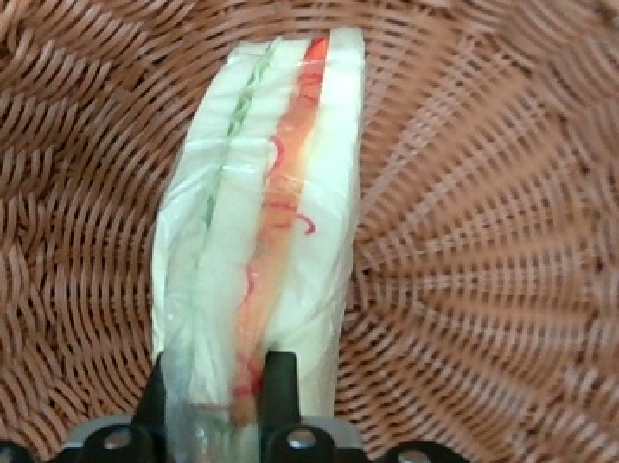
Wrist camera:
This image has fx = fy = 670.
The sandwich at 267,218 and the surface at 369,285: distance?
Answer:
11.1 centimetres.
Compute the depth of the sandwich at 267,218 in camera coordinates.
Answer:
16.5 centimetres.
i need the depth for the surface at 14,189
Answer:
24.8 centimetres.
How far does the surface at 581,190 sit from the surface at 402,144?
Answer:
7.2 centimetres.
depth from camera for the surface at 261,144
Answer:
17.3 centimetres.
Straight-line distance, the surface at 14,189 to the surface at 355,342?
Answer:
14.5 centimetres.
Find the distance between the surface at 298,76 and the camera.
Answer:
18.5 centimetres.
Along the viewing direction, how far away is the surface at 581,190?
Answer:
26.3 centimetres.
